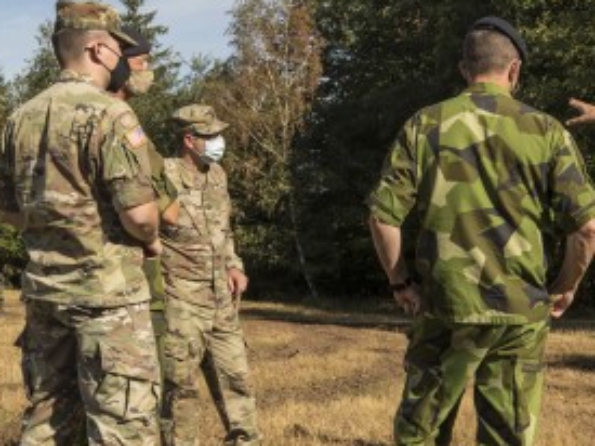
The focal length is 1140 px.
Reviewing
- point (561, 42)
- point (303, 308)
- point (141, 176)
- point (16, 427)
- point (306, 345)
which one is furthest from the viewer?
point (303, 308)

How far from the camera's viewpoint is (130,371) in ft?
15.0

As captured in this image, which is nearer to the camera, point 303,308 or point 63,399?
point 63,399

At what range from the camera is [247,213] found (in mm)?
39729

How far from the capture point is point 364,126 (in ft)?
126

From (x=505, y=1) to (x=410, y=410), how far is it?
27.0 metres

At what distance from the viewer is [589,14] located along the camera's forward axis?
27702mm

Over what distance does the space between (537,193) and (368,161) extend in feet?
110

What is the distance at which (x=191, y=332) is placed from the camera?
22.2ft

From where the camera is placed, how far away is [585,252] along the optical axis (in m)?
4.65

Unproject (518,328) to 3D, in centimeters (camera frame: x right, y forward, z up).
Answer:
(86, 456, -41)

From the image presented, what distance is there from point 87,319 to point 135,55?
130 cm

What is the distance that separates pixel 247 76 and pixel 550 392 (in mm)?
27806

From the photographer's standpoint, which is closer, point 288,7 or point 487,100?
point 487,100

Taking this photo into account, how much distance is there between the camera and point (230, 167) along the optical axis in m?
38.7

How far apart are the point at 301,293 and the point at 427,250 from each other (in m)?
36.2

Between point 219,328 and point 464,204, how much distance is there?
2.71 metres

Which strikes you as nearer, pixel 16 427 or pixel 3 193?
pixel 3 193

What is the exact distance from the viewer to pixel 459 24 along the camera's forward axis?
34124 millimetres

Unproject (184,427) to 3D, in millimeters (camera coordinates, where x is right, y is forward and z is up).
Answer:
(-661, 6664, -1197)

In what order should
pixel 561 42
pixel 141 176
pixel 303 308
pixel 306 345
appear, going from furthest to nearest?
pixel 303 308
pixel 561 42
pixel 306 345
pixel 141 176

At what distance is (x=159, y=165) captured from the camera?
4872mm

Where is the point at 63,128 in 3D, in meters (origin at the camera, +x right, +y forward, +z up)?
(-0.96, 4.61, 0.39)
